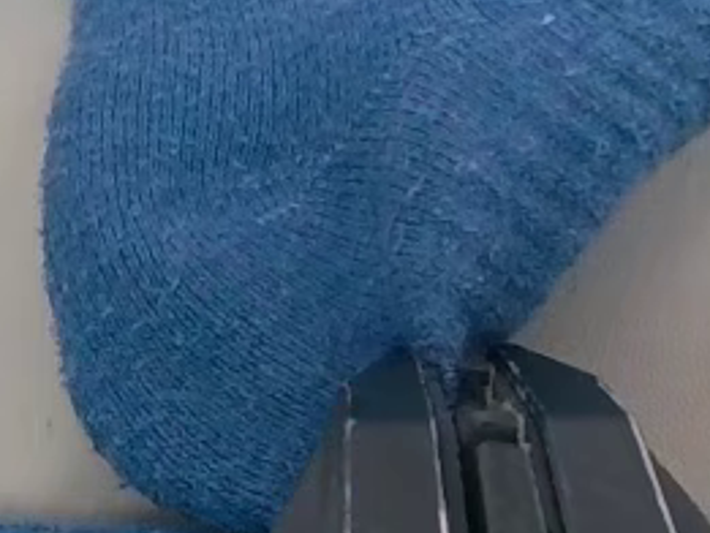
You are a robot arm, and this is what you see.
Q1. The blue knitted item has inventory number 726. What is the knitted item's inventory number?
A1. Its inventory number is 726.

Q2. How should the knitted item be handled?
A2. Grip it gently and avoid snagging or stretching the knit.

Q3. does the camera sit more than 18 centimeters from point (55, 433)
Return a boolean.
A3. False

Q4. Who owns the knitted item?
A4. Can't tell from the photo.

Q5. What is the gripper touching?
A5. It is pinching the edge of a blue knitted item that looks like a sock.

